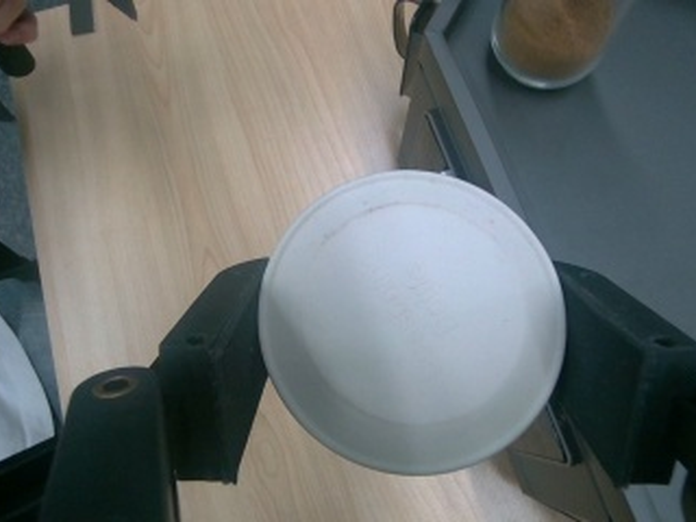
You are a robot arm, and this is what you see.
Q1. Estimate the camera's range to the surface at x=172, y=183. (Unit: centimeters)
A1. Depth: 46.8 centimeters.

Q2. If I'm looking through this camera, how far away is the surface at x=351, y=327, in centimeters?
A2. The camera is 8.8 centimeters from the surface at x=351, y=327.

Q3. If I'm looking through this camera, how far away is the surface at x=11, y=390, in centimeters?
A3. It's 51.1 centimeters away.

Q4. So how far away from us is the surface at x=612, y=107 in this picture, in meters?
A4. I'd say 0.293 meters.

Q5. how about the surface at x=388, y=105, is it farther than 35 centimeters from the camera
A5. yes

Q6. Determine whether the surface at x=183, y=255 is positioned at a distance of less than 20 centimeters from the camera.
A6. no

